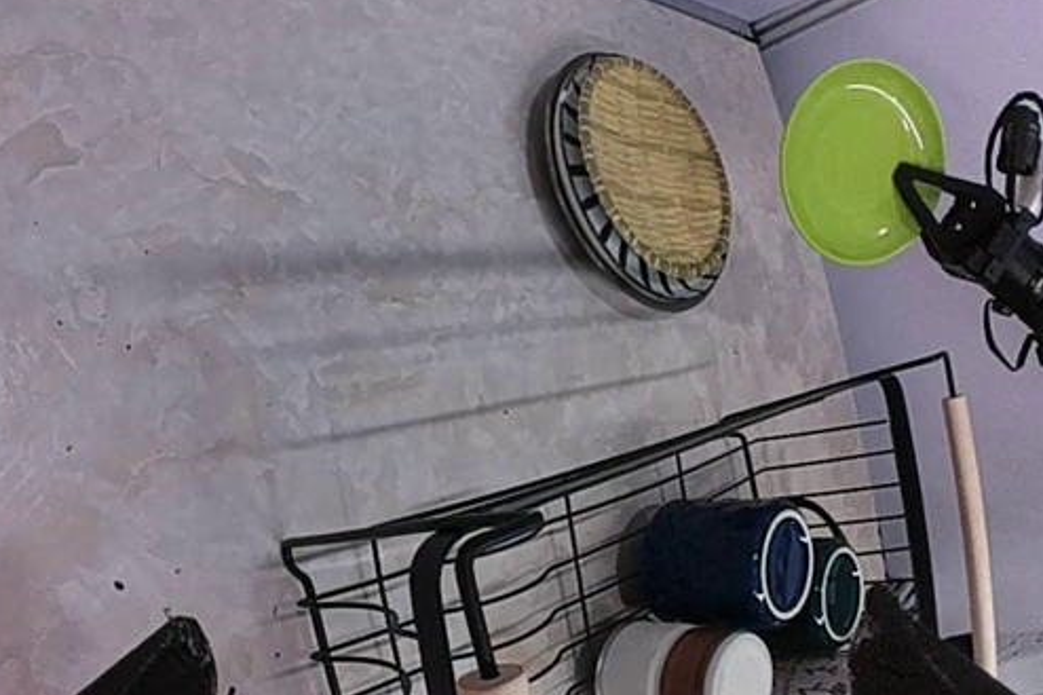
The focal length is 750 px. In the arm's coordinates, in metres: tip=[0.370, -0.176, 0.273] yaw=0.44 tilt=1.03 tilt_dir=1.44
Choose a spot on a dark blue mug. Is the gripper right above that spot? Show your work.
Dark blue mug: at (723, 562)
Where the gripper would land: (127, 573)
Offset right in the image ≈ 0.313 m
Offset up in the image ≈ 0.003 m
Image right, in the arm's axes = (cos(yaw), sin(yaw)) = (cos(0.44), sin(0.44)) = (0.905, 0.426)
Image up, in the arm's axes = (-sin(yaw), cos(yaw)) = (-0.426, 0.905)
Move = offset right · image right + offset up · image up = 0.313 · (0.905, 0.426) + 0.003 · (-0.426, 0.905) = (0.282, 0.136) m
Goal = tip + move = (0.370, -0.176) + (0.282, 0.136) = (0.652, -0.040) m
Distance to move = √(0.282² + 0.136²) = 0.313 m
Lined up (within 0.02 m)? 0.313 ≥ 0.02, so no
